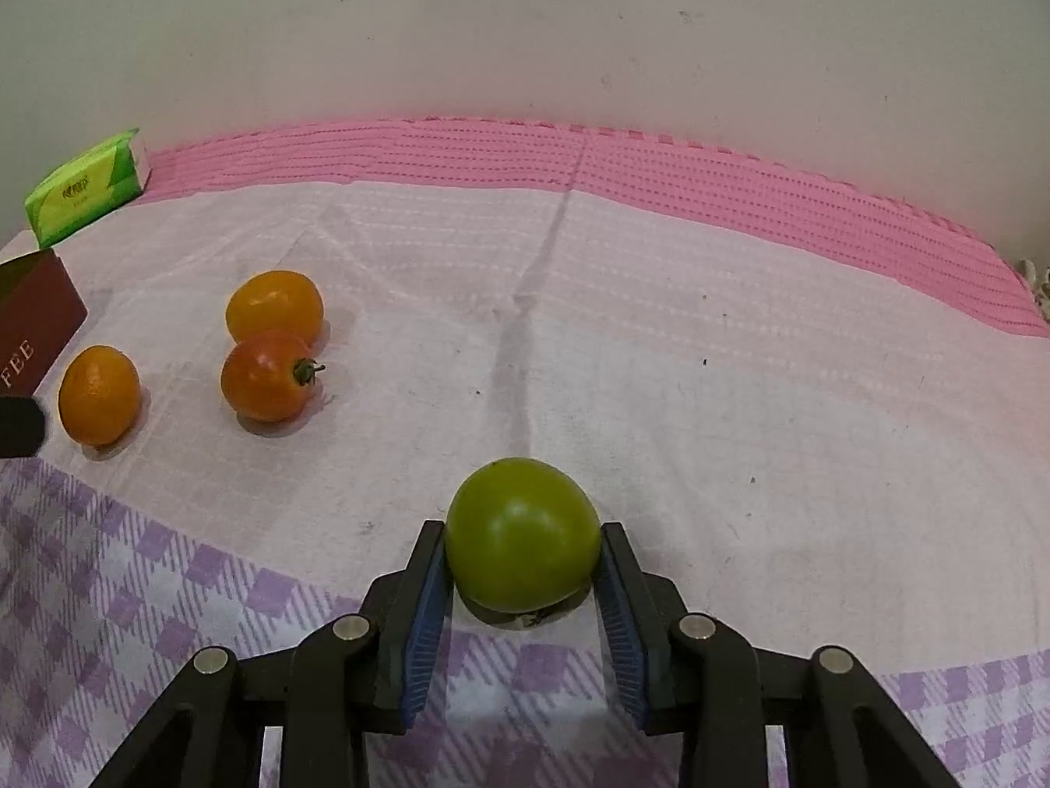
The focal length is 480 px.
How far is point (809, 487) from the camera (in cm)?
14.2
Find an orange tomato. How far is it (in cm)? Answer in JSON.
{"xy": [279, 300], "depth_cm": 15.7}
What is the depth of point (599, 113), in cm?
35.1
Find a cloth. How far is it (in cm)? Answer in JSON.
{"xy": [828, 416], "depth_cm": 16.3}
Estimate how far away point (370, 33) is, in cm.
31.6
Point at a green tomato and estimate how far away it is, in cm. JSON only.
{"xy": [521, 525], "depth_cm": 10.0}
